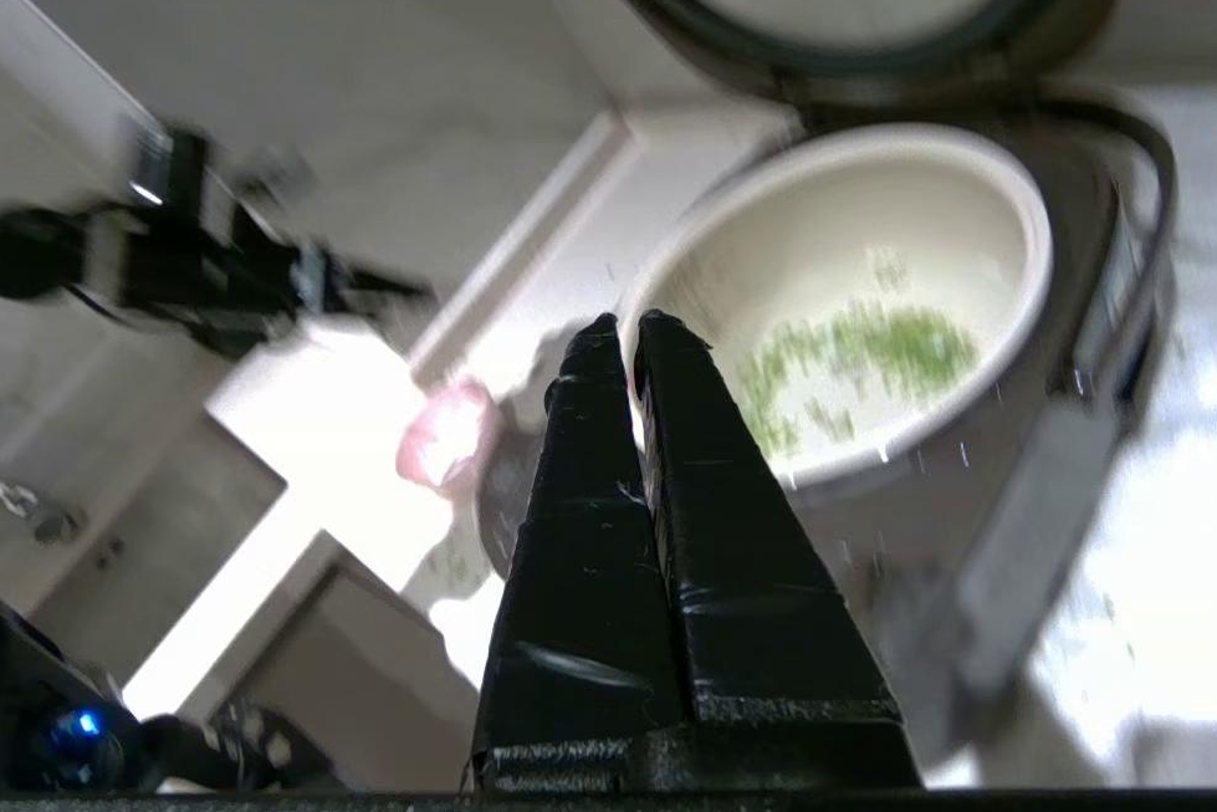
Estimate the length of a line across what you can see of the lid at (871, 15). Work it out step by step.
Real size: about 25.3 cm
Edges: (643, 15), (1106, 15)
Size in the image = 1106 - 643 = 463 px
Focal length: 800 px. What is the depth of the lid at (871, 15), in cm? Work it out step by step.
Depth = focal length * real size / size in the image = 800 * 25.3 / 463 = 43.7 cm
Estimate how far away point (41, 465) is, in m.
1.190
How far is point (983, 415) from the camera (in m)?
0.329
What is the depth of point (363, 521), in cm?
83.6
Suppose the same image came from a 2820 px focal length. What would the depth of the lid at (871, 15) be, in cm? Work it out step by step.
Depth = focal length * real size / size in the image = 2820 * 25.3 / 463 = 154.1 cm
